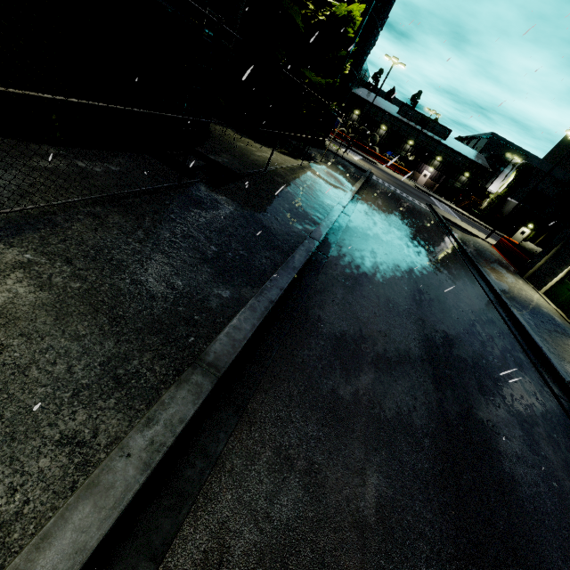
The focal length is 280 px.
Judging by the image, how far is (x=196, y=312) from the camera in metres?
4.21

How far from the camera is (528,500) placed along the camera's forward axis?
13.0 ft

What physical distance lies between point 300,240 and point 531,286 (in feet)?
60.4

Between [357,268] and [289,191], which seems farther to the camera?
[289,191]

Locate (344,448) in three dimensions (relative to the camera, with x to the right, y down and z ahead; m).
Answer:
(0.69, 1.91, 3.33)

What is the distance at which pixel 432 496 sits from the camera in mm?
3350

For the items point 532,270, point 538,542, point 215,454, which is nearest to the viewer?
point 215,454

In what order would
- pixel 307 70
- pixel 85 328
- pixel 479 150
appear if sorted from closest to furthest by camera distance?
pixel 85 328, pixel 307 70, pixel 479 150

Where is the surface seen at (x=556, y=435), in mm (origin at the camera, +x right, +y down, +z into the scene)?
(5371, 2990, 5645)

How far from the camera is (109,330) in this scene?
3250mm

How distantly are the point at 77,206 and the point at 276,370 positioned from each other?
3.93 m

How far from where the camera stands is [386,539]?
2762mm

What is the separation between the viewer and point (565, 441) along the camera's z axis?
18.5ft

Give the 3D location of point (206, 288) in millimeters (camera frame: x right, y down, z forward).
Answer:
(-1305, 52, 4719)

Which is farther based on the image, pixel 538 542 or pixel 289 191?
pixel 289 191

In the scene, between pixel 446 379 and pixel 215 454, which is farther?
pixel 446 379

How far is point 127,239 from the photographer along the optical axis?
4.43m

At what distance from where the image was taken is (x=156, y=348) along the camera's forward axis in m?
3.45

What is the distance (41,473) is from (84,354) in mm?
1057

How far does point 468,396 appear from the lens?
5.33 meters

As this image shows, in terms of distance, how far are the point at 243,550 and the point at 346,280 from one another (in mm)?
5486

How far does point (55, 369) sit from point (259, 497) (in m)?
2.25

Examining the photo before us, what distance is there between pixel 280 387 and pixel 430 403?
9.10 ft
